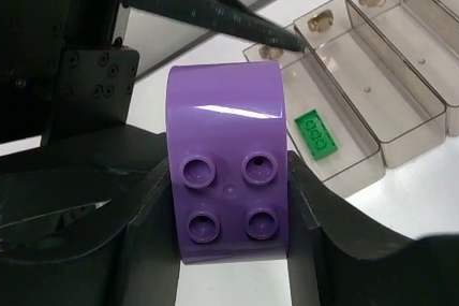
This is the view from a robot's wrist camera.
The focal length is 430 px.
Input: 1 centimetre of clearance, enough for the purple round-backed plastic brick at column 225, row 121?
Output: Nope.
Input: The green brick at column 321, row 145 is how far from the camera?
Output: Looks like 51.2 centimetres.
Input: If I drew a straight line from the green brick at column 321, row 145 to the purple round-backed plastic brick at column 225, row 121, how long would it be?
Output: It's about 41.2 centimetres.
